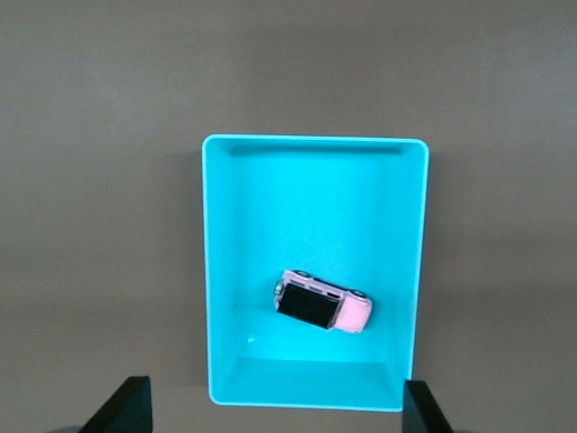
### depth of the bin at pixel (417,253)
Measure in centimetres. Leave out the unit.
45.8

### How far does the point at (114,343) lie from the point of view of this shot? Measure in centimetres. Leave out the unit.
60.1

### The point at (117,418) — depth? Measure in centimetres. Leave out the unit.
12.4

### Between the point at (114,343) and the bin at pixel (417,253), what's the distance? Measure in centimetres. Leave out the unit.
43.0

### the depth at the point at (397,64)? Measure in centimetres. Leave out the unit.
51.4

### At what distance from the camera does the point at (209,345) appear? Measure in centimetres. Leave out the unit.
49.5

### For this image, determine the depth of the point at (276,52). Measure in centimetres. Leave out the unit.
52.5

### How much is the distance from the point at (514,152) to the point at (344,72)? Measure in centimetres. Leave out the unit.
23.0

